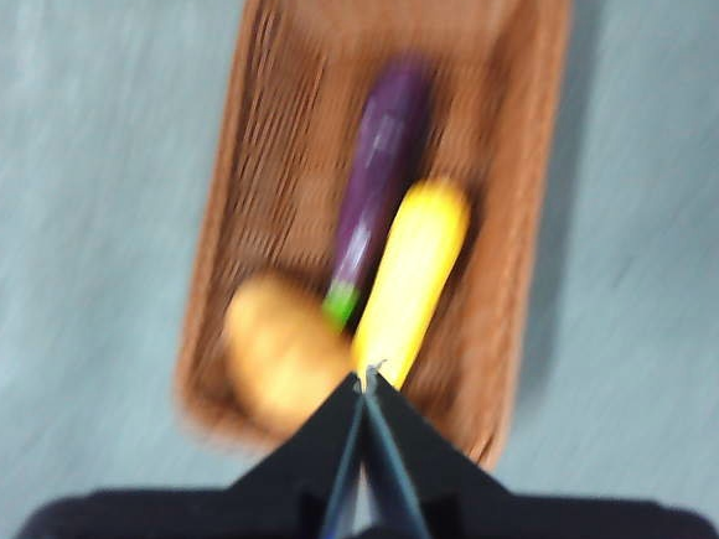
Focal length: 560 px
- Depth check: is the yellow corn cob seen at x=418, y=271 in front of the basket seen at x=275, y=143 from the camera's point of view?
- yes
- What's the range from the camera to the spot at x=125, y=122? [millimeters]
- approx. 441 millimeters
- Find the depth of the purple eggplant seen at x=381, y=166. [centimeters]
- approx. 32.5 centimeters
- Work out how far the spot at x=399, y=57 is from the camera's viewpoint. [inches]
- approx. 14.9 inches
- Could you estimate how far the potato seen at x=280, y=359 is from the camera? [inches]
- approx. 11.5 inches
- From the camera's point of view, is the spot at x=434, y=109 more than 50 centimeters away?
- no
